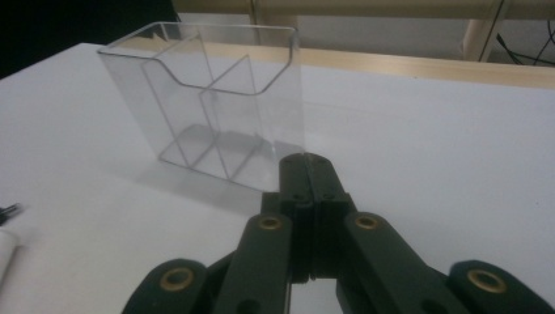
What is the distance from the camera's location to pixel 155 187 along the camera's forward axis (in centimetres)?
23.7

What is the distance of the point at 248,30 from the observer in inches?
8.17

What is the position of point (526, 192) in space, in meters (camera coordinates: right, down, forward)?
(0.171, 0.025, 0.194)

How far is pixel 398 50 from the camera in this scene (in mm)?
1857

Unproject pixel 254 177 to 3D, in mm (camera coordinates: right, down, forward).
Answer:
(-17, 16, 219)

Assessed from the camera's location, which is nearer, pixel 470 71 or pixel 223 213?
pixel 223 213

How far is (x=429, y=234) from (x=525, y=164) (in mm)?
105

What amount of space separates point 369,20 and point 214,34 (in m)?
2.180

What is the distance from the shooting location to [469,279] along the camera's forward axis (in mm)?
54

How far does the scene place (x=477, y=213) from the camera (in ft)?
0.611

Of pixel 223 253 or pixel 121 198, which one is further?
pixel 121 198

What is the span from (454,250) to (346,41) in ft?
6.953

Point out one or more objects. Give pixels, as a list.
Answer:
- clear organiser (216,106)

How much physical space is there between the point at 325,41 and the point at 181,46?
206.8cm

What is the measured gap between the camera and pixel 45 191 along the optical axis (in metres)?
0.248

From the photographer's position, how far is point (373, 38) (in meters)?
2.041

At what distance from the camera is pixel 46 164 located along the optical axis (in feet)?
0.909

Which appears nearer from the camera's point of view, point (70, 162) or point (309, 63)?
point (70, 162)
